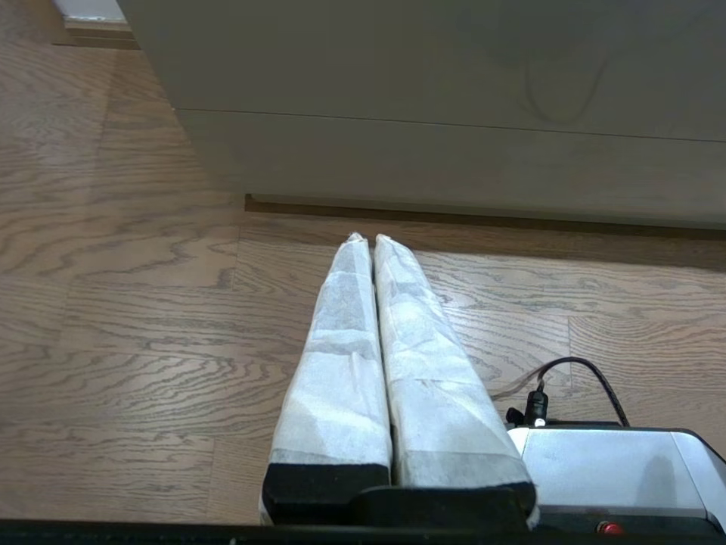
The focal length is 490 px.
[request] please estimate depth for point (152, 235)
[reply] Roughly 0.911 metres.
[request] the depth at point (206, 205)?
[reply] Somewhere near 0.935 metres.
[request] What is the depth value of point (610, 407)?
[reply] Looks like 0.892 metres.
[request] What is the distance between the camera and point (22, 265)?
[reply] 0.877 metres from the camera.
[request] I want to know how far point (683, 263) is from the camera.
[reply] 0.977 metres.
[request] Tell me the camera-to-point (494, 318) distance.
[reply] I'd estimate 0.919 metres.
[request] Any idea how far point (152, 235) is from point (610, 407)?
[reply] Estimated: 0.891 metres.
